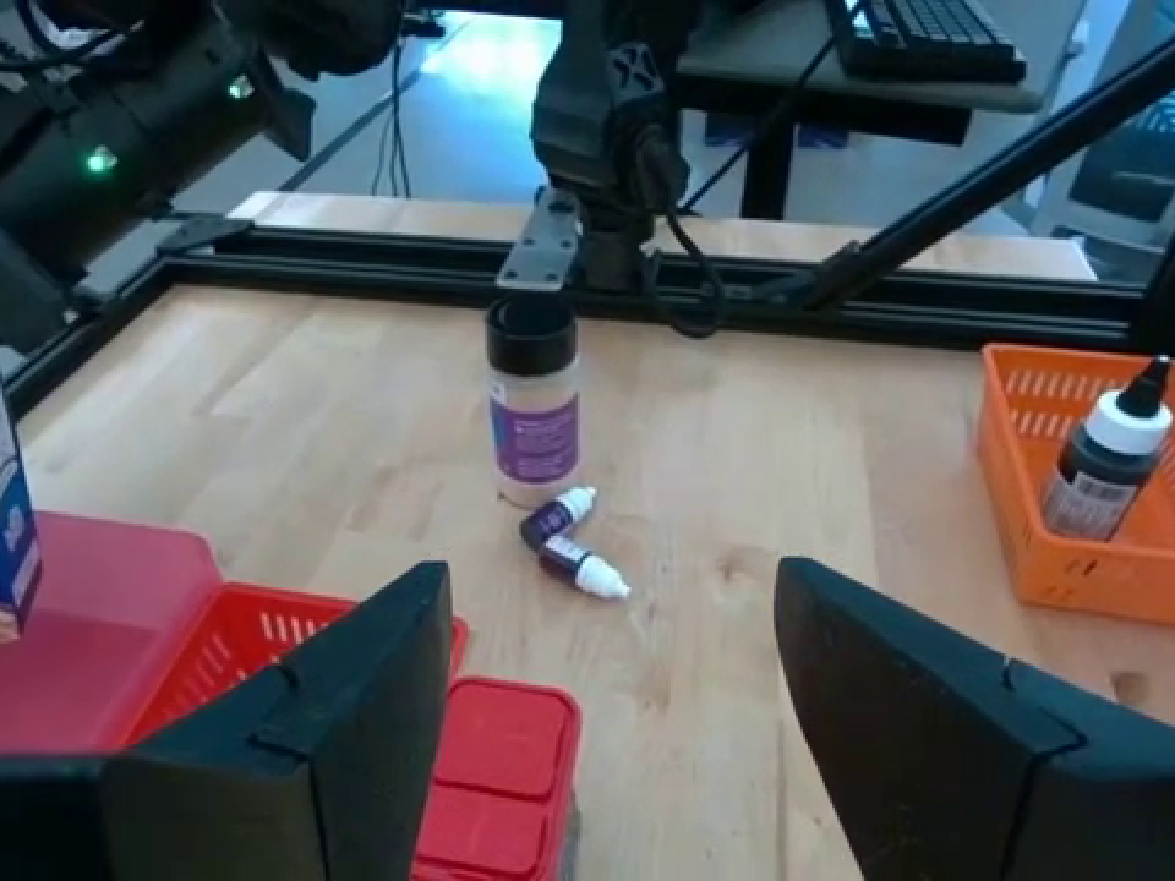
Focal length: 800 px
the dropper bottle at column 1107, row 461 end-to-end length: 0.089 meters.
